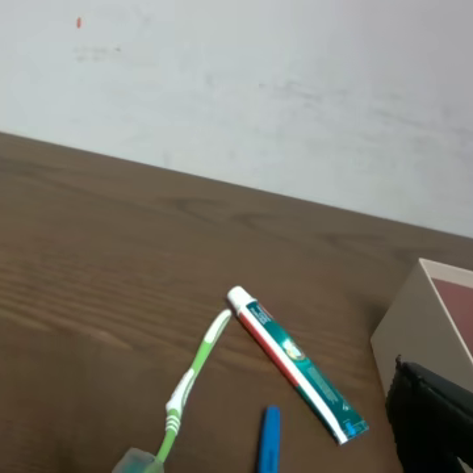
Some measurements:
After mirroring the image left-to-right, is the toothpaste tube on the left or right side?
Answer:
left
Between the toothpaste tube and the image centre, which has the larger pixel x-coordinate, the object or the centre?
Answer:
the object
